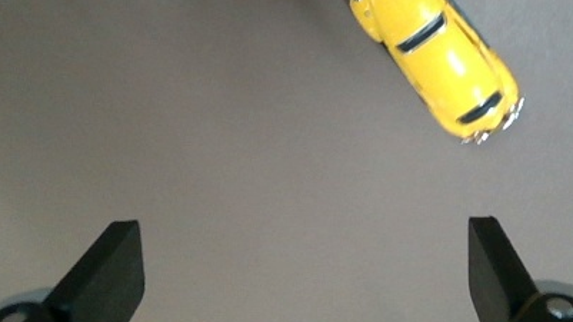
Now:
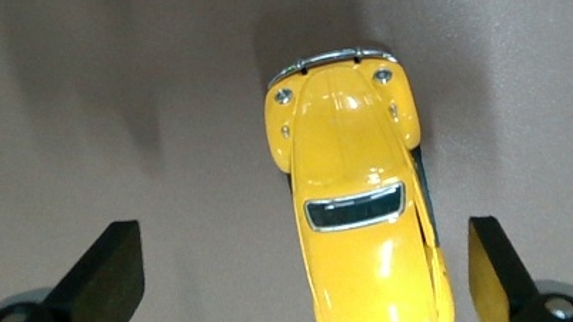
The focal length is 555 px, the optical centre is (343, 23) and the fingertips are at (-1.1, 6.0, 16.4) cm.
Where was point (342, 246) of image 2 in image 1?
[422, 57]
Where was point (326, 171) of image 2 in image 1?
[399, 24]
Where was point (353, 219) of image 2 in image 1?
[421, 40]
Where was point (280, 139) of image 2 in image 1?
[367, 20]
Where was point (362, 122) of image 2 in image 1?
out of view
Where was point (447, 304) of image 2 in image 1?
[503, 71]
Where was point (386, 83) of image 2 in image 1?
out of view
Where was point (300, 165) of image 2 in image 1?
[384, 28]
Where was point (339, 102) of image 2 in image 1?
out of view
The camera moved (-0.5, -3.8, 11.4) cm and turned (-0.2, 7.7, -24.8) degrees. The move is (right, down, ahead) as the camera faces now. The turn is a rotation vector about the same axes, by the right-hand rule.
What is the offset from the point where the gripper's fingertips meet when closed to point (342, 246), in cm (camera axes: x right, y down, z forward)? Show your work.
Match in image 1: (422, 57)
Lens distortion: small
Corrected for the turn = (422, 57) rotated by (0.2, -7.7, 24.8) degrees = (328, 69)
Parallax in y = 69 - 246 = -177 px
Pixels from centre = 69 - 23 = 46 px
Depth = (focal length × move down - pixels from centre × move ahead) / parallax = (555 × (-3.8) - 46 × 11.4) / (-177) = (-2109 - 524.4) / (-177) = -2633.4 / (-177) = 14.9 cm
Right of the camera = (x - centre x) × depth / focal length = (342 - 343) × 14.9 / 555 = 0.0 cm
Down from the camera = (y - centre y) × depth / focal length = (246 - 23) × 14.9 / 555 = 6.0 cm
From the fingertips = (right, down, depth) - fingertips = (0.0, 6.0, 14.9) - (-1.1, 6.0, 16.4) = (1.1, 0.0, -1.5) cm
Between the fingers? yes
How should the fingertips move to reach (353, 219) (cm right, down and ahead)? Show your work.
Match in image 1: (421, 40)
Lens distortion: small
Corrected for the turn = (421, 40) rotated by (0.2, -7.7, 24.8) degrees = (334, 53)
Parallax in y = 53 - 219 = -166 px
Pixels from centre = 53 - 23 = 30 px
Depth = (focal length × move down - pixels from centre × move ahead) / parallax = (555 × (-3.8) - 30 × 11.4) / (-166) = (-2109 - 342) / (-166) = -2451 / (-166) = 14.8 cm
Right of the camera = (x - centre x) × depth / focal length = (353 - 343) × 14.8 / 555 = 0.3 cm
Down from the camera = (y - centre y) × depth / focal length = (219 - 23) × 14.8 / 555 = 5.2 cm
From the fingertips = (right, down, depth) - fingertips = (0.3, 5.2, 14.8) - (-1.1, 6.0, 16.4) = (1.4, -0.8, -1.6) cm
Between the fingers? yes
